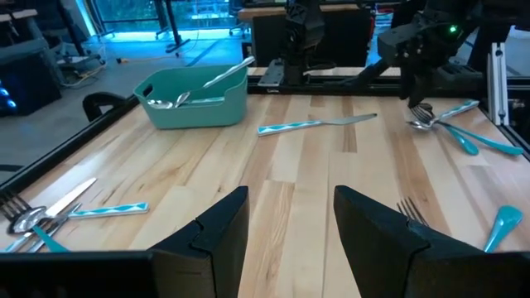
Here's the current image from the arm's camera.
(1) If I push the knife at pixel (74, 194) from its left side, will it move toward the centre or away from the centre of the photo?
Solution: toward the centre
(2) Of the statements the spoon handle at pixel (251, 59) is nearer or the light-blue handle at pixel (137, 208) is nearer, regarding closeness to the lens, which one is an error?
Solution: the spoon handle is nearer
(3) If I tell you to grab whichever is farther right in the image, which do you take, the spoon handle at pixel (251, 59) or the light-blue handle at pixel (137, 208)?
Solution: the spoon handle
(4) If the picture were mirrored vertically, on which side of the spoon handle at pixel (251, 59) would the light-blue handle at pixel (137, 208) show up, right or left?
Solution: left
